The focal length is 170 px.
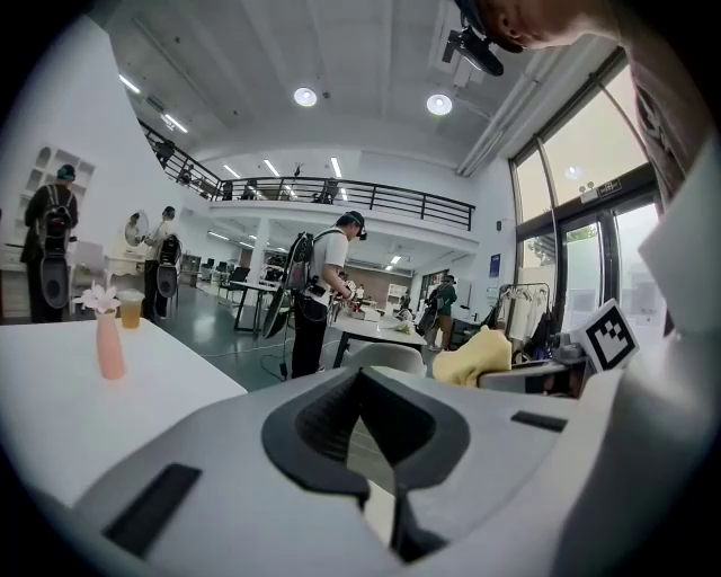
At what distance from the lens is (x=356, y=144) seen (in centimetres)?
416.4

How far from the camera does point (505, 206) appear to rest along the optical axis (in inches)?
110.15

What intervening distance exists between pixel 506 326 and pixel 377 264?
4.46m

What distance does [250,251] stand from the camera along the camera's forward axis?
520.6 centimetres

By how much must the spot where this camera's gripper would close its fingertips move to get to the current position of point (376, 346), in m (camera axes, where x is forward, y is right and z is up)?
(0.636, 0.074, -0.238)

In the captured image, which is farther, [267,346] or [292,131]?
[292,131]

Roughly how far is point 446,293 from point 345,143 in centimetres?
497.8

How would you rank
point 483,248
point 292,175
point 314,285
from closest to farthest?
point 314,285
point 483,248
point 292,175

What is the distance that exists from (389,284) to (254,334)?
448.4 cm

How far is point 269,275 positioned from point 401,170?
190.11 inches

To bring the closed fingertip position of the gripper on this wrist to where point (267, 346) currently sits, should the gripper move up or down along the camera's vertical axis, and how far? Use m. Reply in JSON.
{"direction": "down", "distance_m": 0.832}

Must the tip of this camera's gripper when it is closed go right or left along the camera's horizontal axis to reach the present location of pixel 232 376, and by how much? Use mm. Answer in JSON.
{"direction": "left", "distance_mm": 1184}

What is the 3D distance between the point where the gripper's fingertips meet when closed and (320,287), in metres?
1.19

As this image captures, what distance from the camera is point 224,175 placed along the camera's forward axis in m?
4.39

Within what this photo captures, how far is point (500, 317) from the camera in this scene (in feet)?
8.30

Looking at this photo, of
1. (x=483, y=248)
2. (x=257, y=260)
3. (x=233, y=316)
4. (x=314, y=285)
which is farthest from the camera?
(x=257, y=260)

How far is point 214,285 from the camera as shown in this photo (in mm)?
4584

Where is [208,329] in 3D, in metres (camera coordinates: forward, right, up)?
(1.977, -2.225, -0.691)

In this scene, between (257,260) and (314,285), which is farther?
(257,260)

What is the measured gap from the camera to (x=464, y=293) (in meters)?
3.85

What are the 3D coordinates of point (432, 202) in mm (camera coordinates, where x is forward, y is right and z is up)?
(4144, 1996, 2215)

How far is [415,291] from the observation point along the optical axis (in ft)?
18.72

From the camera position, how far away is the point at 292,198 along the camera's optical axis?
4.40 m

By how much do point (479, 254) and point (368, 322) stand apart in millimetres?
3785

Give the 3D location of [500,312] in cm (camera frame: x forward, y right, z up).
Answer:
(253.7, 259.5, -54.1)

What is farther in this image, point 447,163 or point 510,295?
point 447,163

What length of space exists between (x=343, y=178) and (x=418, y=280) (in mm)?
4217
